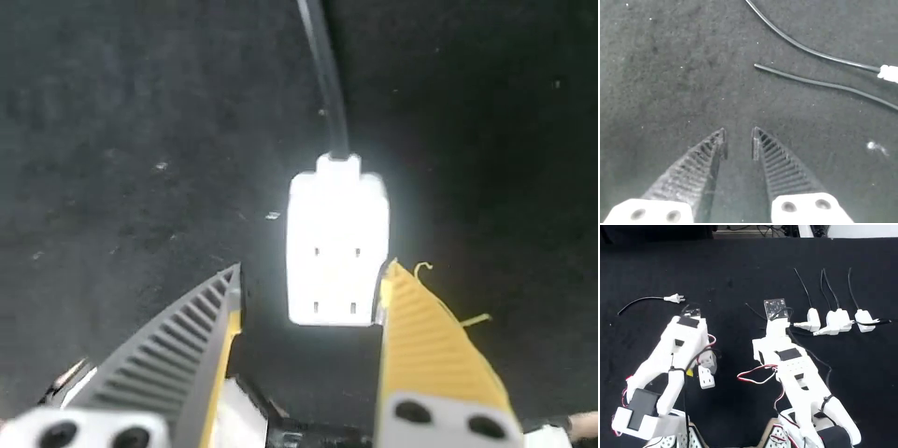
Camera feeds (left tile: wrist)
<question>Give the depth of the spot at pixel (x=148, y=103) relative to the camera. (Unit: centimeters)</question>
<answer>12.1 cm</answer>
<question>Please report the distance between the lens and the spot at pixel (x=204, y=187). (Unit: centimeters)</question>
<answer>13.8 cm</answer>
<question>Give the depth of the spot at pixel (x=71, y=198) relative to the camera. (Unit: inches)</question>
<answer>5.6 in</answer>
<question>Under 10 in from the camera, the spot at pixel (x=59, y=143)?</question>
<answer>yes</answer>
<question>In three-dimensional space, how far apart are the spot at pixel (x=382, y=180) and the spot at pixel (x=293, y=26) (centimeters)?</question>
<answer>5.1 cm</answer>
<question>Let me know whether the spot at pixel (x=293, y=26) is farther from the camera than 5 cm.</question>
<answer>yes</answer>
